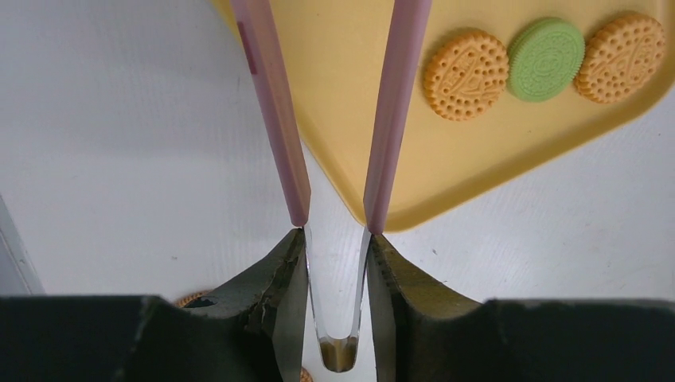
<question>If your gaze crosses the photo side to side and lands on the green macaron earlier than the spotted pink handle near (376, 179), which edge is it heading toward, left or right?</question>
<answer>left</answer>
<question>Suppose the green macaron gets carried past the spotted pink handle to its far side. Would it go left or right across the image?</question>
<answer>left</answer>
